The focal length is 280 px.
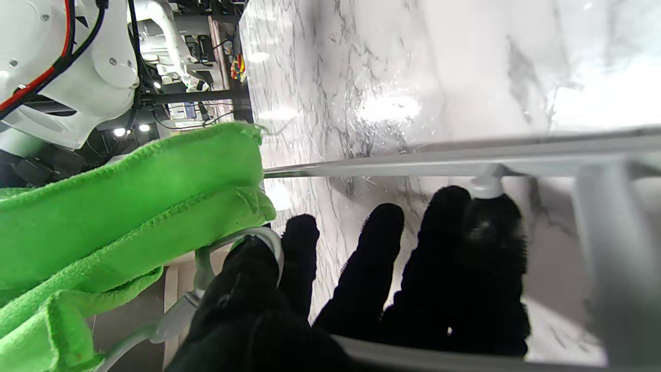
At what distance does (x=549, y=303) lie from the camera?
131 millimetres

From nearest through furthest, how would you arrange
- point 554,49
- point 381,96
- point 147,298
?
point 554,49 → point 381,96 → point 147,298

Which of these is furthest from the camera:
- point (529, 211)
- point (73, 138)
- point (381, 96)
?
point (73, 138)

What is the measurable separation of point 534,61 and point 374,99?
12.7cm

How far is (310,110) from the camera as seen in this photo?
382 millimetres

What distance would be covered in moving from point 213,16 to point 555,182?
5.367 feet

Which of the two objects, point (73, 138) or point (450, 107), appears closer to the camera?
point (450, 107)

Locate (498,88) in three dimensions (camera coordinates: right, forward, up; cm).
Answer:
(8.3, 13.3, 5.2)

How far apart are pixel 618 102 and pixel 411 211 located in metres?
0.133

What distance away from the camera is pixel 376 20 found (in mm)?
209

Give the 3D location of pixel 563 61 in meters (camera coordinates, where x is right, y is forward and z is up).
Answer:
(0.092, 0.107, 0.052)

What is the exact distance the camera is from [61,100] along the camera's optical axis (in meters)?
0.251

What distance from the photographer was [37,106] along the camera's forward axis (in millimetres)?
247

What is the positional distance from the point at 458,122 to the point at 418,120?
3.5 cm

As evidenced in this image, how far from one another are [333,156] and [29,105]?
0.943 ft

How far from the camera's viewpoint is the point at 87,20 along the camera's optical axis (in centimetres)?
24.1

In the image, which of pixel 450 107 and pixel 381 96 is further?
pixel 381 96

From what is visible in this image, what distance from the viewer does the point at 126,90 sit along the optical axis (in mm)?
287

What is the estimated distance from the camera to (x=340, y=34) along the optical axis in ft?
0.863

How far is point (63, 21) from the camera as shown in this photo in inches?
9.05

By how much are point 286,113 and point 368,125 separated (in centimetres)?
27.9

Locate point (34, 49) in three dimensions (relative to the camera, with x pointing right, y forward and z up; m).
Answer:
(-0.236, 0.224, 0.121)
